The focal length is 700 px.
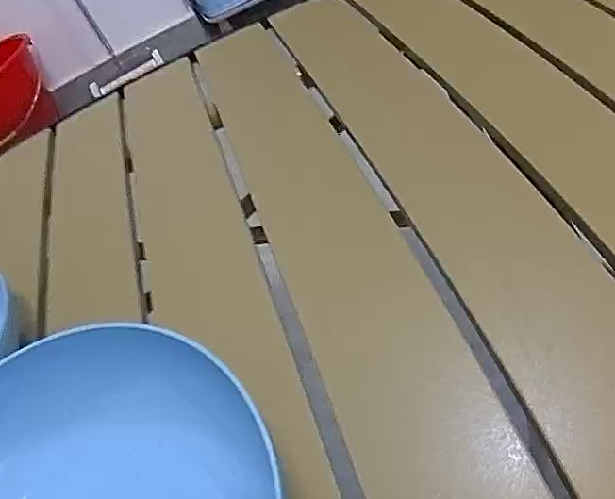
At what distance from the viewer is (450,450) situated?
20.6cm

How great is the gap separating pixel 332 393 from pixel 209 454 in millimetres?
80

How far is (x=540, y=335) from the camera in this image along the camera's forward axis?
22.5 cm

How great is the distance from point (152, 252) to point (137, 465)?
176 mm

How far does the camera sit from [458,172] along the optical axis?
0.298 meters

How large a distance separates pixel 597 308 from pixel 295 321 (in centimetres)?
11.5

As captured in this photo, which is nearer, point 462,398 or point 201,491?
point 201,491

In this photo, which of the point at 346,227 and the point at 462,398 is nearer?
the point at 462,398

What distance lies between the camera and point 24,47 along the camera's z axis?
145.7cm

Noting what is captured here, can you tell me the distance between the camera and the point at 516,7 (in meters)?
0.391

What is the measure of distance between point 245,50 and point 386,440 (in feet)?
1.068

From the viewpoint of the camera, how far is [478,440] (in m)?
0.205

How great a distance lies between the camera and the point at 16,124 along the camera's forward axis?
147.6 centimetres

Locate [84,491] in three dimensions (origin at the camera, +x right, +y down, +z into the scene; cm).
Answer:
(-5.9, 6.3, 17.1)

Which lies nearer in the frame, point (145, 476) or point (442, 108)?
point (145, 476)

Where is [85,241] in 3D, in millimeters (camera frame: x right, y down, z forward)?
(-119, -7, 368)

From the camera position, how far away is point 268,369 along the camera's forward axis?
25.6 centimetres

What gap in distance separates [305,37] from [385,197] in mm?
185

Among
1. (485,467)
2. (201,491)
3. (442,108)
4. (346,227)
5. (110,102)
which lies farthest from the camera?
(110,102)

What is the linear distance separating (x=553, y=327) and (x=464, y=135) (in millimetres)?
119

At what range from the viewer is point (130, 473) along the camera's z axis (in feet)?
0.559

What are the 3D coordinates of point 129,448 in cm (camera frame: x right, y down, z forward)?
(-4.7, 5.1, 17.4)

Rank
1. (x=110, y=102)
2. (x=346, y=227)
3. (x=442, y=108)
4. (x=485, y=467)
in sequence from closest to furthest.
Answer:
(x=485, y=467) → (x=346, y=227) → (x=442, y=108) → (x=110, y=102)
